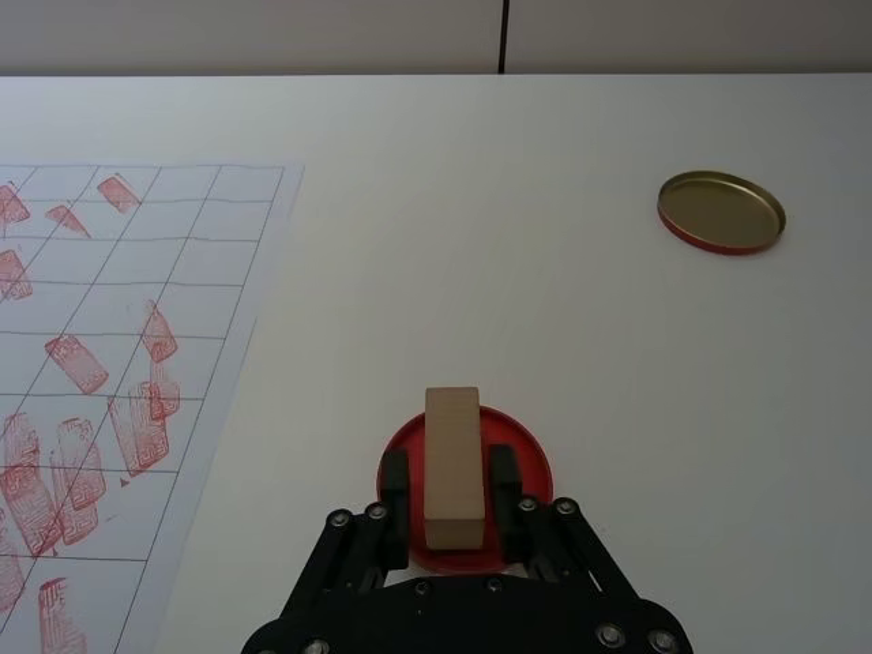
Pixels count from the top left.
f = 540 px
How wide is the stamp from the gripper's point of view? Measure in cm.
about 1.7 centimeters

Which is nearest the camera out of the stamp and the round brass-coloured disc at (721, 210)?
the stamp

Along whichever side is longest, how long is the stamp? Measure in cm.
about 5.0 centimeters

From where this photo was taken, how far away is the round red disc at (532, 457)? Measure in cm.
about 19.7 centimeters

